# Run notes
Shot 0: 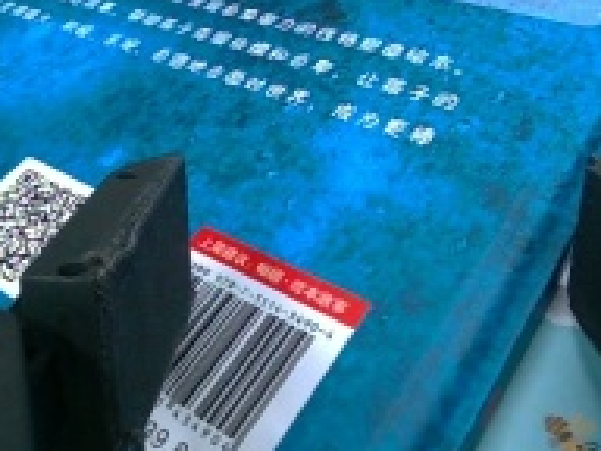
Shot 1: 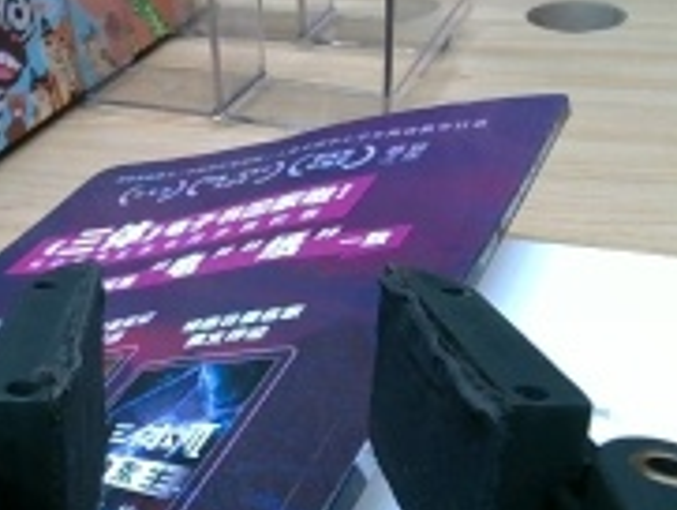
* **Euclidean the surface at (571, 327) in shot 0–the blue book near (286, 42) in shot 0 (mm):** 95
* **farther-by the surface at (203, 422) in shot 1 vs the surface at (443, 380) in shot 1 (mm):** 75
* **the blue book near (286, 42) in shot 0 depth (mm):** 156
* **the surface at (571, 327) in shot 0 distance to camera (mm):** 91
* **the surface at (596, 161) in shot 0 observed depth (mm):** 88
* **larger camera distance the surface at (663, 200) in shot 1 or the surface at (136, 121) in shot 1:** surface at (136, 121) in shot 1
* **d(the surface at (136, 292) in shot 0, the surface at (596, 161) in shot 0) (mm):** 60
